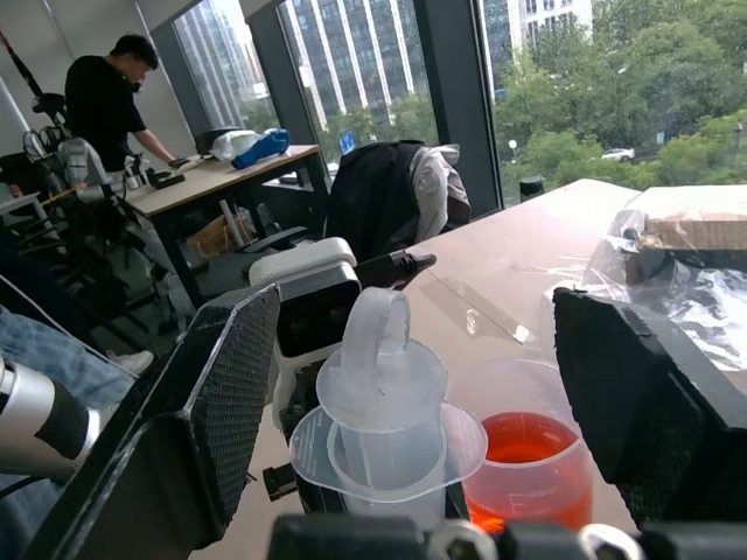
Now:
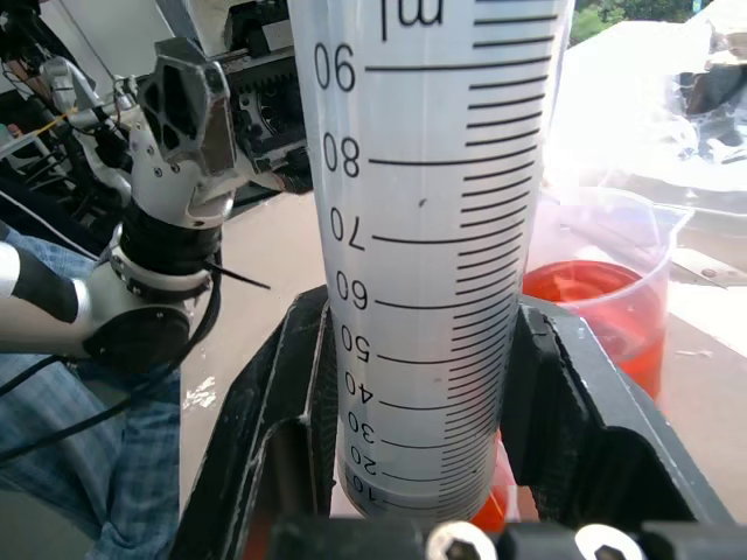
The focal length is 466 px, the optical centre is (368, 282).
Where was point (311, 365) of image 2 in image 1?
on the gripper
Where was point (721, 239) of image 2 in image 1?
hidden
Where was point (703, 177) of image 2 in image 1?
hidden
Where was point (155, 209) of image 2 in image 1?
hidden
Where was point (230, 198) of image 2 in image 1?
hidden
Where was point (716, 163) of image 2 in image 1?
hidden
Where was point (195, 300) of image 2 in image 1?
hidden
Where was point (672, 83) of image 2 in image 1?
[614, 254]
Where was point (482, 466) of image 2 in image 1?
out of view
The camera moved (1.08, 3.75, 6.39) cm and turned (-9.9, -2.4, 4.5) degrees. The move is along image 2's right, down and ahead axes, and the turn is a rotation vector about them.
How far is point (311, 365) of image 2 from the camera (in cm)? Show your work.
Match in image 1: it moves with the camera, so can't triangulate
Depth by eye ~ 6.4 cm
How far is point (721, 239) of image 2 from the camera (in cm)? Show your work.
Match in image 1: hidden, so can't triangulate
Depth by eye ~ 32.0 cm
